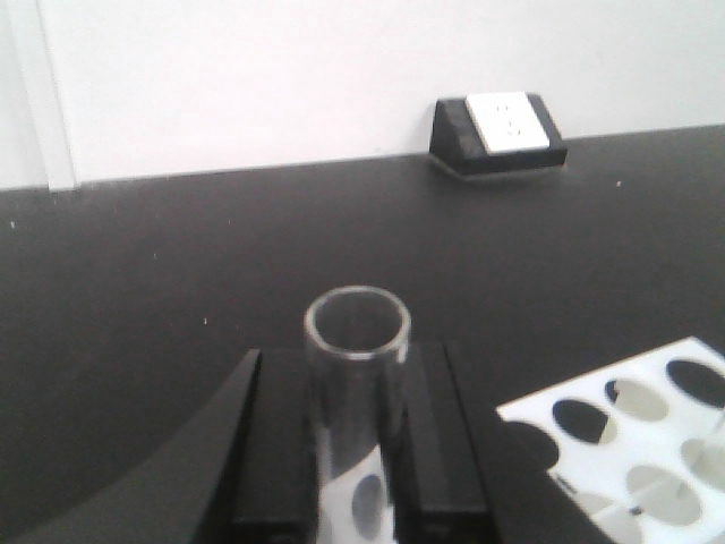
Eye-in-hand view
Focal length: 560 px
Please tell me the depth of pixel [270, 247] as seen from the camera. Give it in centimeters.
About 50 centimeters
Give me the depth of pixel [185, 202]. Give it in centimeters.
About 56 centimeters
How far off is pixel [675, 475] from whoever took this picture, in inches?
About 8 inches
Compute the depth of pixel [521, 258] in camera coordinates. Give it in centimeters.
About 50 centimeters
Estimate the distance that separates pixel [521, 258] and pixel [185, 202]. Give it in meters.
About 0.33 meters
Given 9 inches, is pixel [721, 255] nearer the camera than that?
Nope
